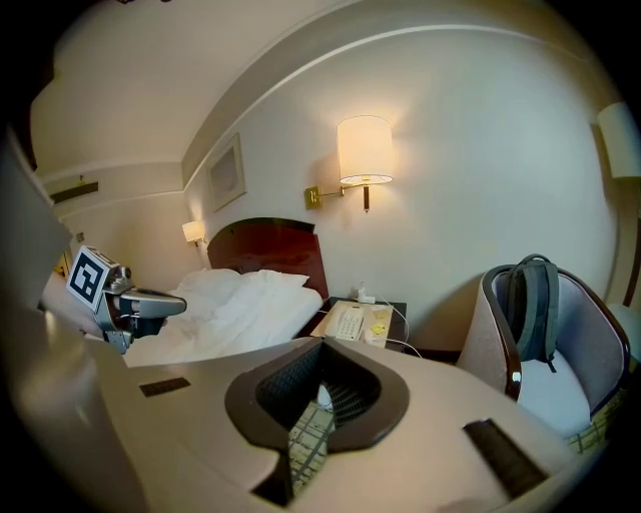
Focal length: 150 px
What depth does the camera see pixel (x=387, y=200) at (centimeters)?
72.2 centimeters
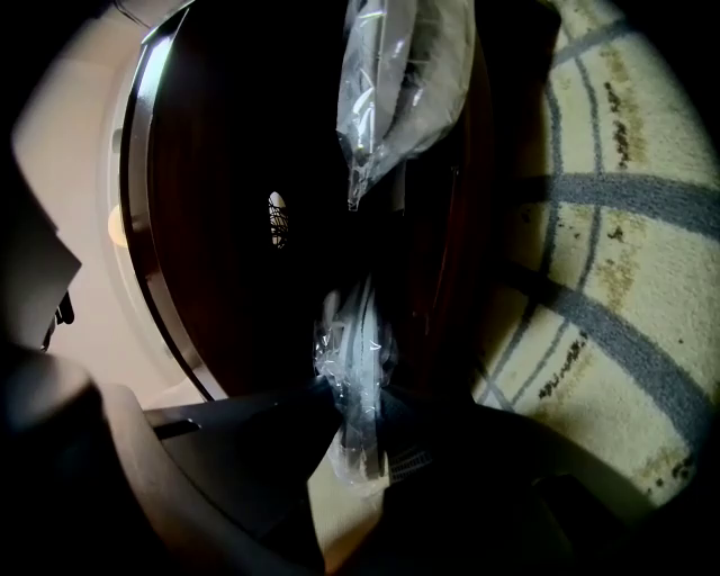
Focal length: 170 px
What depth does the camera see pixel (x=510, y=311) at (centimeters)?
14.2 centimeters
